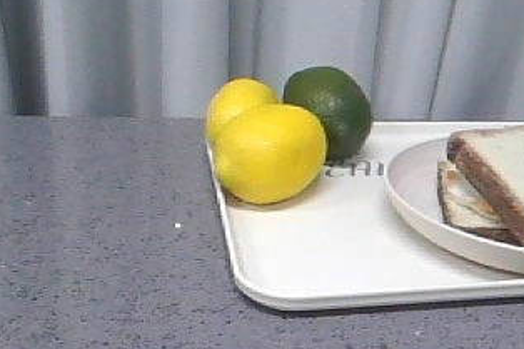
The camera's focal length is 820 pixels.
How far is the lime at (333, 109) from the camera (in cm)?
60.9
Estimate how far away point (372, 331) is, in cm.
42.2
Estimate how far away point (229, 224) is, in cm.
48.3
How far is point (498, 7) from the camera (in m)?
0.736
